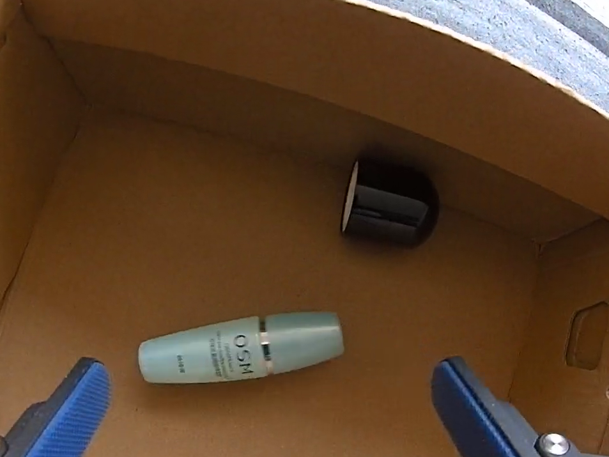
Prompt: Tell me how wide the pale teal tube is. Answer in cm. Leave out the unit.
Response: 2.5

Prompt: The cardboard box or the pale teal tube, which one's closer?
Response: pale teal tube

